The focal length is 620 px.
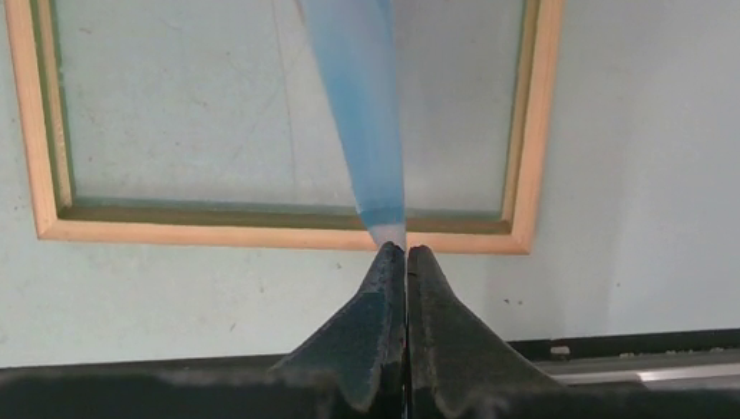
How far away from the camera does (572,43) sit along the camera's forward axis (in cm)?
39.8

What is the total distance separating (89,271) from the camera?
1.501ft

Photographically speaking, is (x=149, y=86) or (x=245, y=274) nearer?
(x=149, y=86)

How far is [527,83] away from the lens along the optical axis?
40.2 cm

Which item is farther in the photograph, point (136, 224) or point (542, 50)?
point (136, 224)

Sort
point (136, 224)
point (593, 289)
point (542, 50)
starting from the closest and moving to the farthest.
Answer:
point (542, 50)
point (136, 224)
point (593, 289)

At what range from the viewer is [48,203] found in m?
0.42

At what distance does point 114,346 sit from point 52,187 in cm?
13.5

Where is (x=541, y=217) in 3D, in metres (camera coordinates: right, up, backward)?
(0.125, -0.006, -0.442)

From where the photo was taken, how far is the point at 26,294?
46.4cm

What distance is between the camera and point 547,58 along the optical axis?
0.39 metres

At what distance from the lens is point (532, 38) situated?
0.39m

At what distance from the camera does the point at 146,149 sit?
1.395 ft

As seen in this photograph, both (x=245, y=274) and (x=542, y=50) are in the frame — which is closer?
(x=542, y=50)

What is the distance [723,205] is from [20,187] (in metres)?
0.50

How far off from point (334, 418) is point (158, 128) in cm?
41.2

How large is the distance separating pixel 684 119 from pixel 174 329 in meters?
0.40

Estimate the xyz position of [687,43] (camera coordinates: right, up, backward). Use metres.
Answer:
(0.214, 0.112, -0.398)

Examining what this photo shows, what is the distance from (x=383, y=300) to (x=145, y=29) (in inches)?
13.79

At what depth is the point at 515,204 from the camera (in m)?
0.42

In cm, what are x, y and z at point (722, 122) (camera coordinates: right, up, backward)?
(24.9, 6.1, -41.7)

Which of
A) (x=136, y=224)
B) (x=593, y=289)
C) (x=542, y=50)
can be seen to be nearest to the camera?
(x=542, y=50)

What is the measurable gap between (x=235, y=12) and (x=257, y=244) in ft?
0.50
